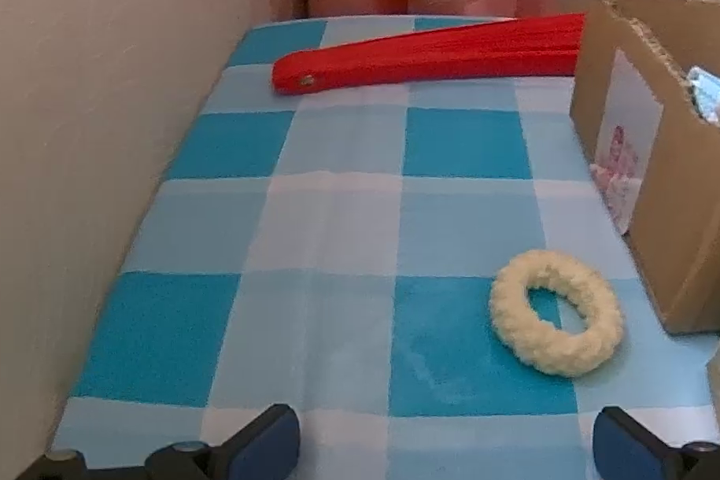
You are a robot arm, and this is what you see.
**Question:** Which side should I shove the cardboard box at (696, 222) from, left or right, so it slides out of the frame across the more distant side edge?
**Answer:** right

**Question:** If the goal is to get the cardboard box at (696, 222) nearer the photo's vertical midline, should I tap its right or left side?
**Answer:** right

